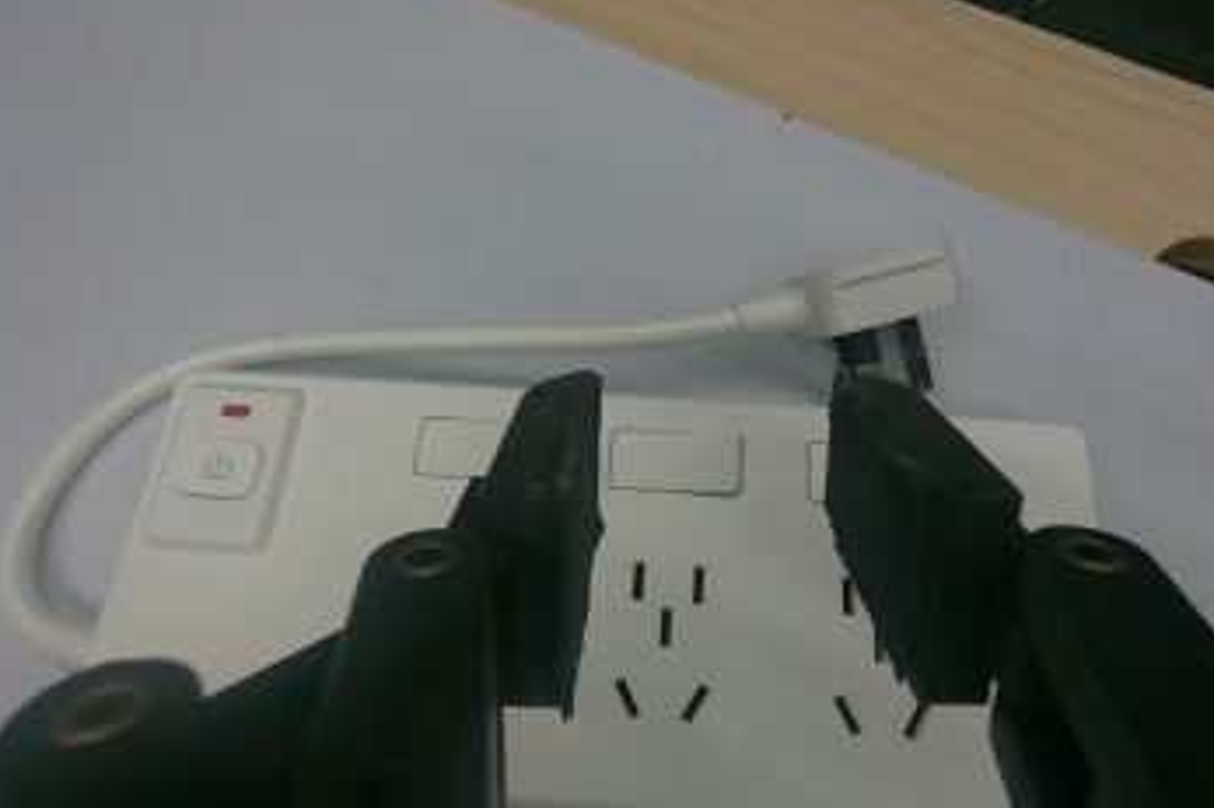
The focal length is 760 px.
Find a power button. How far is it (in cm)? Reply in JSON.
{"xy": [215, 463], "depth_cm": 17.0}
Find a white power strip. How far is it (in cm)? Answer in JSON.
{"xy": [746, 708], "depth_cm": 15.0}
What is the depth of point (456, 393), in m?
0.177
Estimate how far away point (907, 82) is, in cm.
26.7
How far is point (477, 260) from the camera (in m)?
0.220
